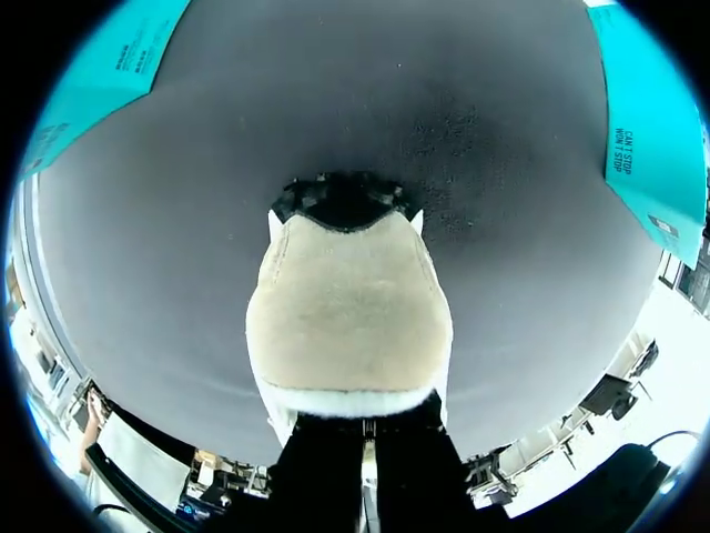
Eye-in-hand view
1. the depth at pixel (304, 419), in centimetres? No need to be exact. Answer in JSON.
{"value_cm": 6}
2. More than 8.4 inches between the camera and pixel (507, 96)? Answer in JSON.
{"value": false}
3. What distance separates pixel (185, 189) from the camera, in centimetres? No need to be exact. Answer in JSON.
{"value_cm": 11}
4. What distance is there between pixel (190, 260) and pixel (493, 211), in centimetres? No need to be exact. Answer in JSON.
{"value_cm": 23}
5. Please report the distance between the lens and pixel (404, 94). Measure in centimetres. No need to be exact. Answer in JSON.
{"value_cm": 11}
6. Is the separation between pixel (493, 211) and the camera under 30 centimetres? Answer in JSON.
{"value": true}
